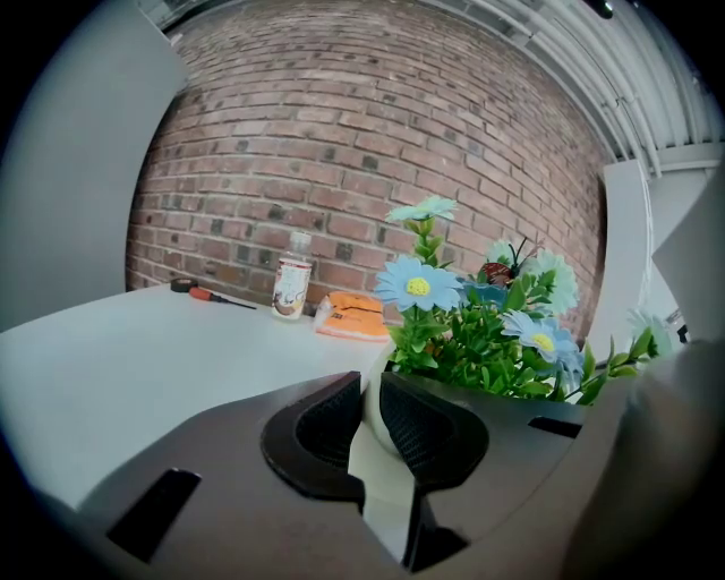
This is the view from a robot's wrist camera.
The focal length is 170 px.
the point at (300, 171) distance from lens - 356 millimetres
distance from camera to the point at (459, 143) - 366 millimetres
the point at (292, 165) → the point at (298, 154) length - 34 millimetres
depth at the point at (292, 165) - 351 millimetres
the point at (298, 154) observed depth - 346 millimetres
